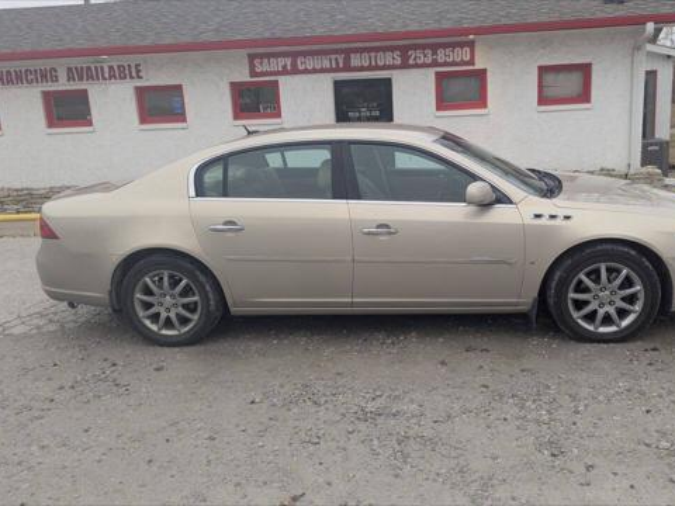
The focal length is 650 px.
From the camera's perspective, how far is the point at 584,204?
14.3 ft

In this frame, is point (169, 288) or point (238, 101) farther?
point (238, 101)

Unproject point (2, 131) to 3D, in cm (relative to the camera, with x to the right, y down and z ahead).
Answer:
(-611, -222, 1238)

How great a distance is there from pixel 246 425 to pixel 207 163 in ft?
6.62

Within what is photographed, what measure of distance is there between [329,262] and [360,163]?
73 cm

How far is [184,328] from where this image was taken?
4812 millimetres

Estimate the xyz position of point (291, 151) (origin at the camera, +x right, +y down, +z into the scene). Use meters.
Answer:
(-0.32, -0.73, 4.71)

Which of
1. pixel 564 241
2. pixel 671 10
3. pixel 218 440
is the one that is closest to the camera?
pixel 218 440

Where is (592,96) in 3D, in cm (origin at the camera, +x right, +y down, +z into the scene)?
(430, -265, 1079)

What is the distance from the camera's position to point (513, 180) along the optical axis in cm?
460

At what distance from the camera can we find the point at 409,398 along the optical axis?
12.5 ft

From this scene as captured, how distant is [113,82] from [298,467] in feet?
34.1

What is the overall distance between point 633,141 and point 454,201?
7.88m

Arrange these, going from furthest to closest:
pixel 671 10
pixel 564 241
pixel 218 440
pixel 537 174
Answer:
1. pixel 671 10
2. pixel 537 174
3. pixel 564 241
4. pixel 218 440

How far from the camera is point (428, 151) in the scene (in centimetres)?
451

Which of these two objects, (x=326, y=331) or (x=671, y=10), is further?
(x=671, y=10)

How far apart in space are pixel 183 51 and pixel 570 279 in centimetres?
878

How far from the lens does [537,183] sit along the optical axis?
4858mm

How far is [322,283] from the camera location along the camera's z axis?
4.57 meters

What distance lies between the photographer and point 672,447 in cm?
310

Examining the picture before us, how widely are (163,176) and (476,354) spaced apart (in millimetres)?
2559

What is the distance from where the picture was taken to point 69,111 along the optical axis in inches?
484
